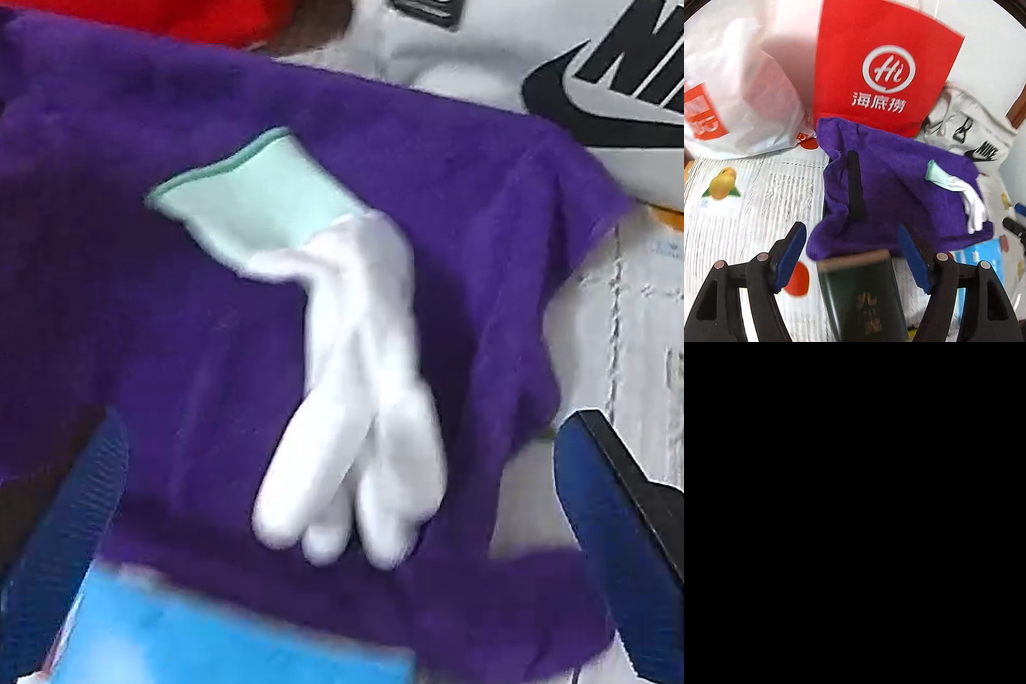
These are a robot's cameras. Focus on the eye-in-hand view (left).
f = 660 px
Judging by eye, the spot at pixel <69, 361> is 24 cm from the camera.
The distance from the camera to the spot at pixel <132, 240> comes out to 27 cm.
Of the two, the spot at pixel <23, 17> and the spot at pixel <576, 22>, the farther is the spot at pixel <23, 17>.
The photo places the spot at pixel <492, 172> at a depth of 25 cm.
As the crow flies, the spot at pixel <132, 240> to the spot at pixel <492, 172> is 15 cm.
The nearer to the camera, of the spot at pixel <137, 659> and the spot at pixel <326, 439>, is the spot at pixel <137, 659>.
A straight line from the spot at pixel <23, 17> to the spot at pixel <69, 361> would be 19 cm long.
